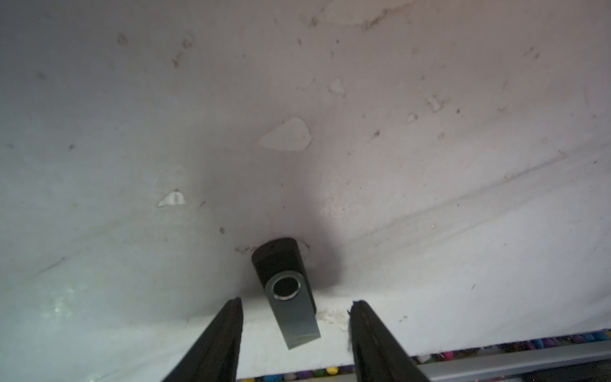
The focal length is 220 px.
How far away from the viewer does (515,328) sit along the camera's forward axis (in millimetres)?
162

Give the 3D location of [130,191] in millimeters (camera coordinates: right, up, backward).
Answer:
(-59, 0, -71)

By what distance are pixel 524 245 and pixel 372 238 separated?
9.7 centimetres

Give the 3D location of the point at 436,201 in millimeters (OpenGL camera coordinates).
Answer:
(59, -4, -101)

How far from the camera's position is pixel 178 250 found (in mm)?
83

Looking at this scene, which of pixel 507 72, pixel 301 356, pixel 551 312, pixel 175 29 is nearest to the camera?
pixel 175 29

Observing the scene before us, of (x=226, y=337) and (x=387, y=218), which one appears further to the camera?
(x=387, y=218)

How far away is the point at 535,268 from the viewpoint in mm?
138

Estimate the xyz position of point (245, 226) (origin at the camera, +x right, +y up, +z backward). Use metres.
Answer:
(-0.024, -0.013, -0.086)

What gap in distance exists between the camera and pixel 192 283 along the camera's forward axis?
0.090 m

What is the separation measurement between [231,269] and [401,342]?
117mm

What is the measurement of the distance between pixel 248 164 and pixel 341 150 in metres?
0.035

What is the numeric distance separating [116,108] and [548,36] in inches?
5.93

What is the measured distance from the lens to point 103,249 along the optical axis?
0.252ft

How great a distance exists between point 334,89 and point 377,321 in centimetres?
7.9

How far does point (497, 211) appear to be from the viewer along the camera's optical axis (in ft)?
0.366

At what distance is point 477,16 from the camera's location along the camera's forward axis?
0.245 ft

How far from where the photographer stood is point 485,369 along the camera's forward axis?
18.4cm

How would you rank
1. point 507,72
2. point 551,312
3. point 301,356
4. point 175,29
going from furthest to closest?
point 551,312
point 301,356
point 507,72
point 175,29

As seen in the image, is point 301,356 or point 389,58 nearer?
point 389,58

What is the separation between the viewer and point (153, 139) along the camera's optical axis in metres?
0.067

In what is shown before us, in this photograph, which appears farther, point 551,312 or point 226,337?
point 551,312

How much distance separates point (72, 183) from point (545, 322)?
0.942 feet
